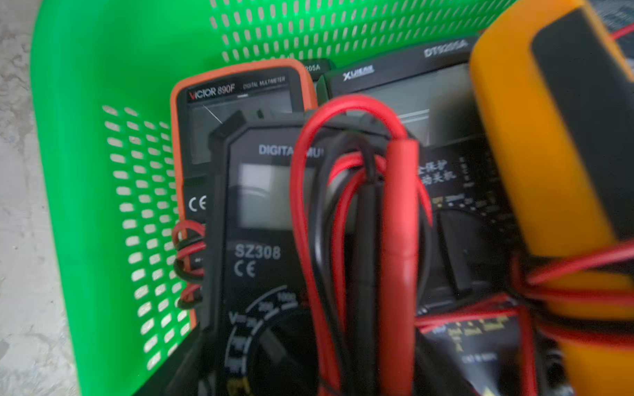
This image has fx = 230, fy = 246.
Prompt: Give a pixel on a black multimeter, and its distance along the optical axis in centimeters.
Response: (262, 240), 7.3 centimeters

